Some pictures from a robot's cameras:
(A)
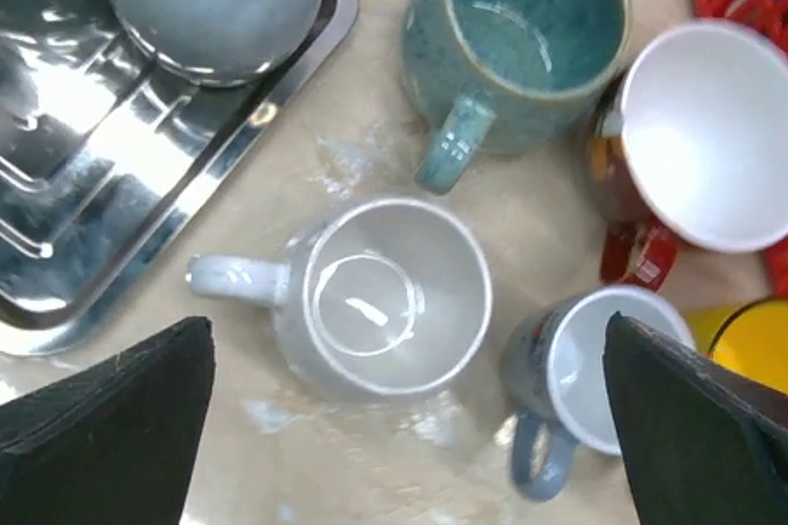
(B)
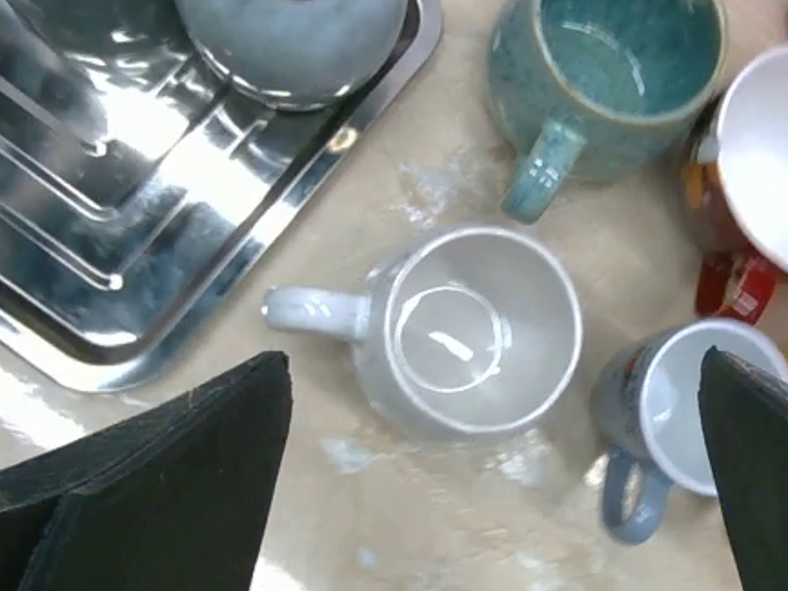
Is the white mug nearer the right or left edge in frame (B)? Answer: Right
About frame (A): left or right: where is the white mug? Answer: Right
